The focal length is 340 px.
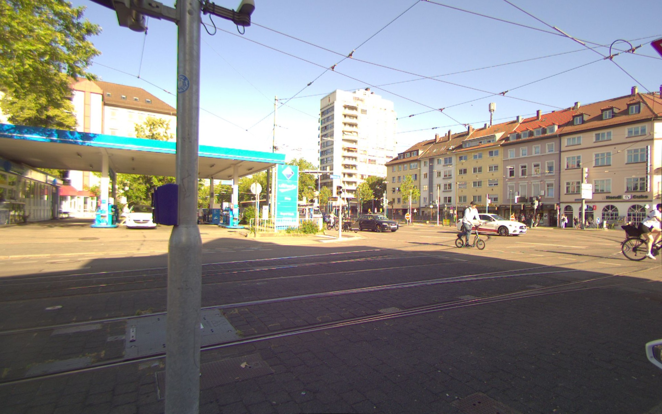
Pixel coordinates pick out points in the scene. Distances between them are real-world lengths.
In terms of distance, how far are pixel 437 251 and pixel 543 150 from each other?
5630 cm

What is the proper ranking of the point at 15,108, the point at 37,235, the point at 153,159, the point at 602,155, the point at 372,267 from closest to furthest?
the point at 372,267 < the point at 37,235 < the point at 153,159 < the point at 15,108 < the point at 602,155

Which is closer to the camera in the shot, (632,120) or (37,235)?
(37,235)

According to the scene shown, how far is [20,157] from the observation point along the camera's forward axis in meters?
25.0

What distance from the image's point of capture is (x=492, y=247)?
13168 mm

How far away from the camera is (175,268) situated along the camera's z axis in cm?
764

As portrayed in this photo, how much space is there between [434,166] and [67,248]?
73747 millimetres

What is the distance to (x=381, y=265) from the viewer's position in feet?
28.0

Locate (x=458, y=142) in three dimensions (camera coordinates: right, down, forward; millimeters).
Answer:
(27155, -14024, 73744)

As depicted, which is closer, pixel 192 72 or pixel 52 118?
pixel 192 72

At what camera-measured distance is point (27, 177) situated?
88.0ft

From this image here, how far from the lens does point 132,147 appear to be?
64.6 feet

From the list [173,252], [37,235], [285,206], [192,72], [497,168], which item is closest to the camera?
[192,72]

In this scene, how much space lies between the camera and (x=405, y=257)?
32.2 ft

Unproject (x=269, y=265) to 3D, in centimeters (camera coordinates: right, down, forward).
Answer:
(-157, 132, 827)

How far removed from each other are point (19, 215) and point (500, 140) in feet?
220

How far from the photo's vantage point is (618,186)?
1890 inches

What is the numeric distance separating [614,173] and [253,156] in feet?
171

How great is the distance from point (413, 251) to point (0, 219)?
22.2 metres

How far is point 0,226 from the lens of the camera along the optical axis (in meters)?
17.1

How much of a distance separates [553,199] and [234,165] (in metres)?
52.7

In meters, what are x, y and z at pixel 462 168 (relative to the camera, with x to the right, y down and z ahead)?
(28.22, -8.67, 74.39)

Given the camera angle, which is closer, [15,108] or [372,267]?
[372,267]
